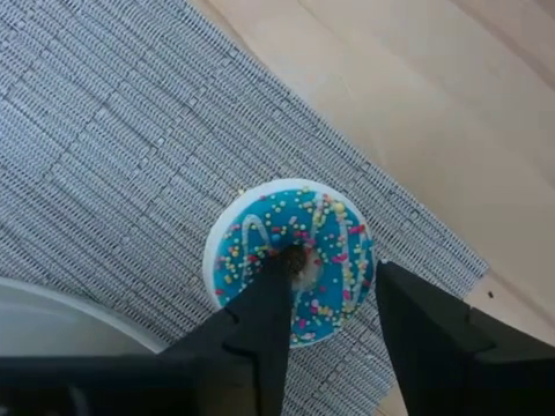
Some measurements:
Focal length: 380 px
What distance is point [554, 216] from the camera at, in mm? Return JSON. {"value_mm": 124}
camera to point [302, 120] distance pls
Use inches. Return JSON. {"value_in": 4.8}
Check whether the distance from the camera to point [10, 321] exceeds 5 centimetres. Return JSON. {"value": true}
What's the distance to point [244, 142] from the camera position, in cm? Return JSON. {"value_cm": 12.2}
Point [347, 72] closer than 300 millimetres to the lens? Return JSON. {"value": true}
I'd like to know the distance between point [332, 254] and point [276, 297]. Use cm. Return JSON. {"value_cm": 2.9}
